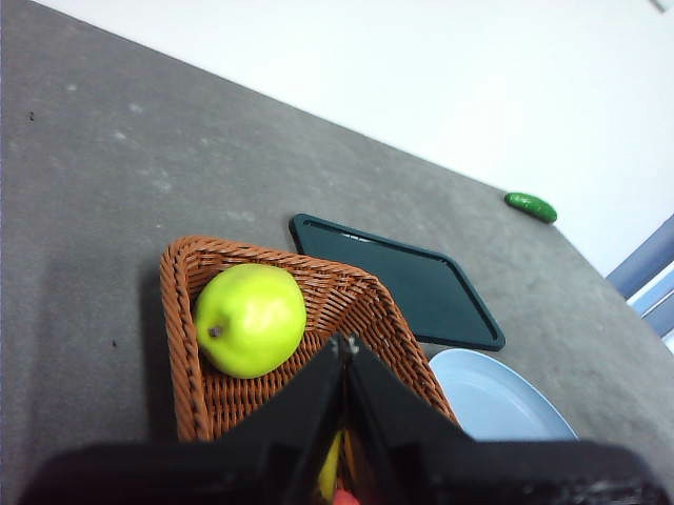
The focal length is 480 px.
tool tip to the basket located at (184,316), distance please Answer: ~17 centimetres
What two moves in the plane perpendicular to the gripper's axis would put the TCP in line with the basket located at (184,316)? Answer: left: 9 centimetres / down: 6 centimetres
